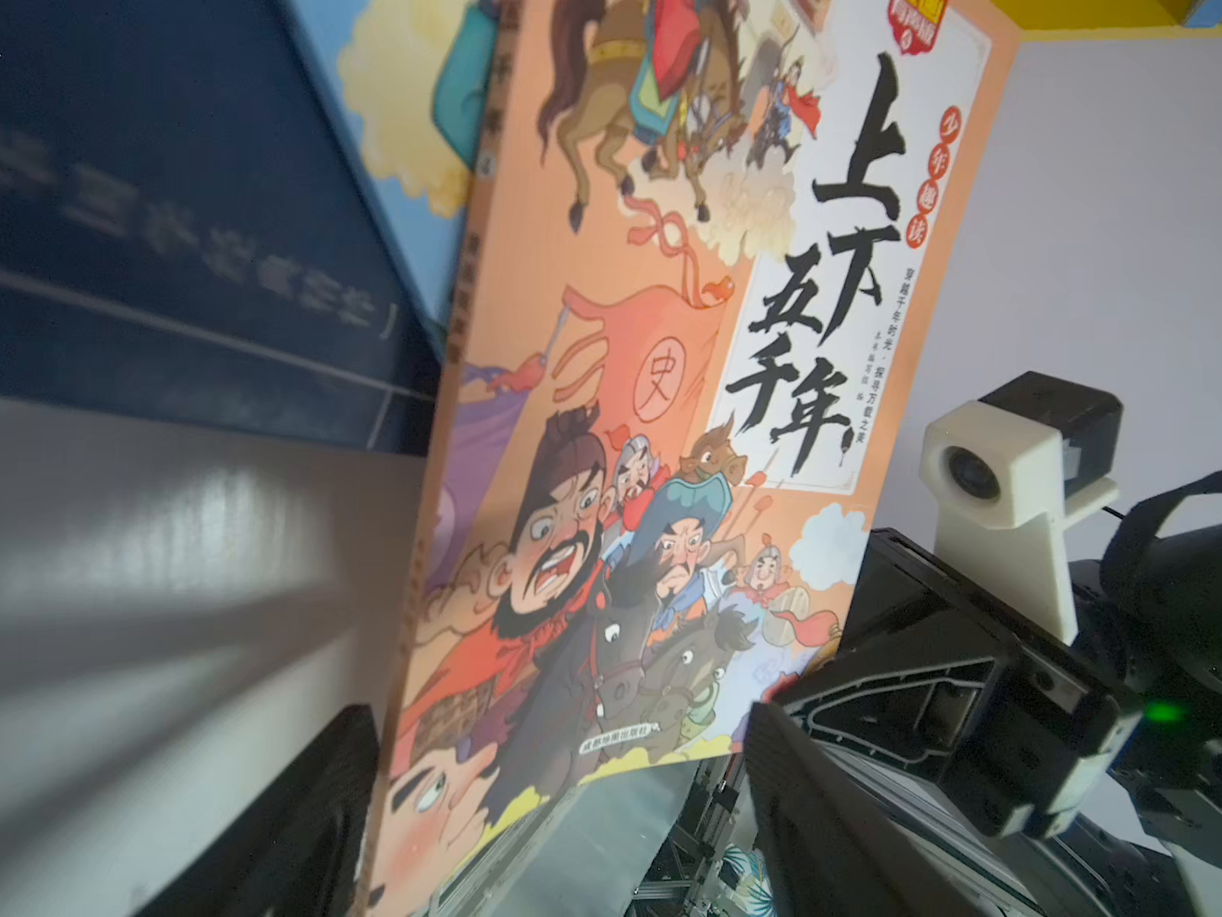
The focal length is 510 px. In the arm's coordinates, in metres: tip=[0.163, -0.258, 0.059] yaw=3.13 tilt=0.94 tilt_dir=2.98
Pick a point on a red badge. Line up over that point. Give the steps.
Red badge: at (914, 33)
Going straight down, the gripper lands at: (485, 674)
Error right in the picture: about 0.125 m
Error up in the picture: about 0.101 m
Picture right, in the arm's axes = (cos(yaw), sin(yaw)) = (cos(3.13), sin(3.13)) = (-1.000, 0.012)
Picture up, in the arm's axes = (-sin(yaw), cos(yaw)) = (-0.012, -1.000)
Move = error right * picture right + error up * picture up = 0.125 * (-1.000, 0.012) + 0.101 * (-0.012, -1.000) = (-0.126, -0.100) m
Goal = tip + move = (0.163, -0.258) + (-0.126, -0.100) = (0.037, -0.358) m
Distance to move = sqrt((-0.126)^2 + (-0.100)^2) = 0.161 m
Lined up already (within 0.02 m)? 0.161 >= 0.02, so no
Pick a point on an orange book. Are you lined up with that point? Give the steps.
Orange book: at (725, 170)
Going straight down, the gripper lands at: (485, 674)
Error right in the picture: about 0.067 m
Error up in the picture: about 0.080 m
Picture right, in the arm's axes = (cos(yaw), sin(yaw)) = (cos(3.13), sin(3.13)) = (-1.000, 0.012)
Picture up, in the arm's axes = (-sin(yaw), cos(yaw)) = (-0.012, -1.000)
Move = error right * picture right + error up * picture up = 0.067 * (-1.000, 0.012) + 0.080 * (-0.012, -1.000) = (-0.068, -0.079) m
Goal = tip + move = (0.163, -0.258) + (-0.068, -0.079) = (0.095, -0.337) m
Distance to move = sqrt((-0.068)^2 + (-0.079)^2) = 0.104 m
Lined up (within 0.02 m)? 0.104 >= 0.02, so no
